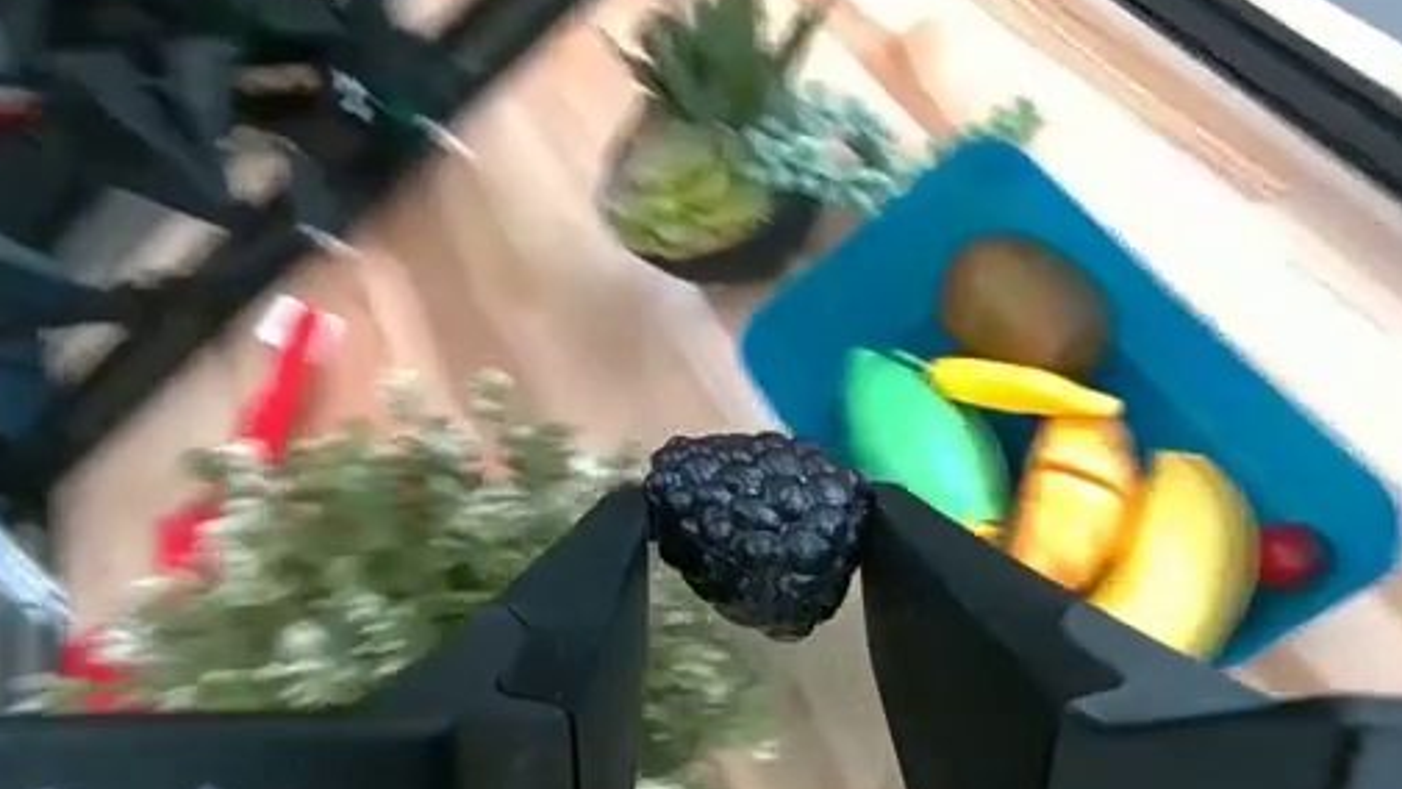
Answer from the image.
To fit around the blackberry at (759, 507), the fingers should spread 2.6 cm.
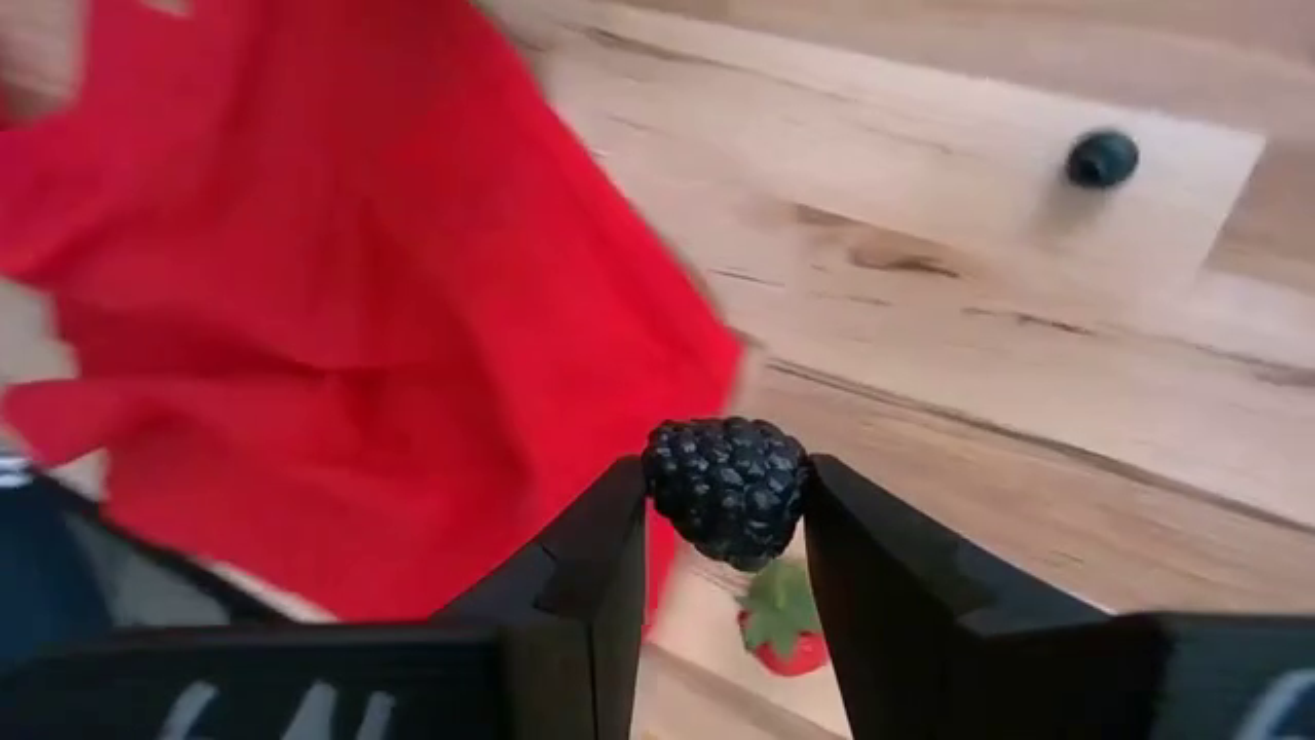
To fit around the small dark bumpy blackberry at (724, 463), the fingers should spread 2.5 cm.
